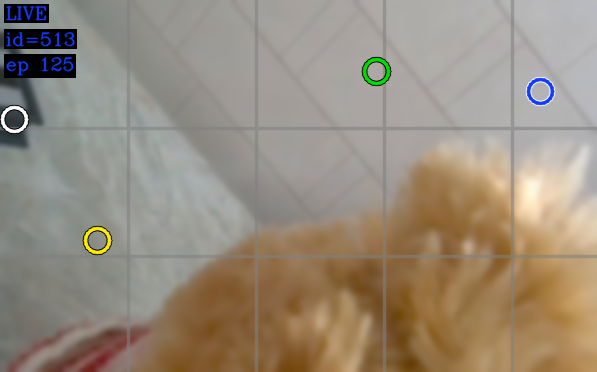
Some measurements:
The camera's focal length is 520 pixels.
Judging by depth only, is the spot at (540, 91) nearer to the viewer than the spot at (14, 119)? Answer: no
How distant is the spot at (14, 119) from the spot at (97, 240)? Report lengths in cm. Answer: 14
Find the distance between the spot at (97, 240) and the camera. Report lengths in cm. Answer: 55
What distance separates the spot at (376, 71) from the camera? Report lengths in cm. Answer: 77
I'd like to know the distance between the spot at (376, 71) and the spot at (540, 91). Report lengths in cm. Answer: 22
